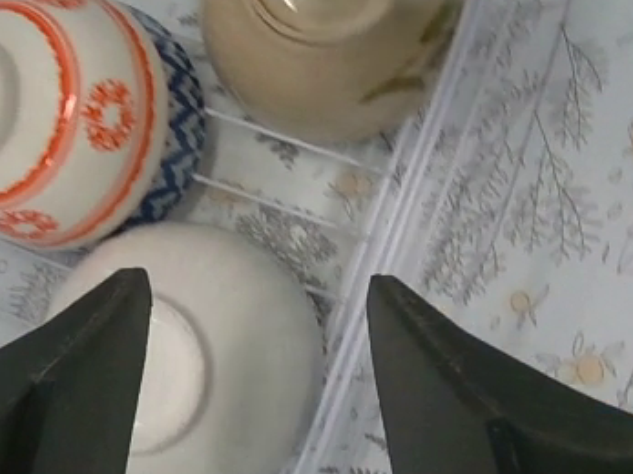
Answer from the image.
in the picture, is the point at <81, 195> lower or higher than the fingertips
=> In the picture, the point at <81, 195> appears higher than the fingertips.
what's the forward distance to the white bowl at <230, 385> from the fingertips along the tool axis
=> Around 2.7 centimeters to go.
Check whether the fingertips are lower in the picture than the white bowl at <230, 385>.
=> No.
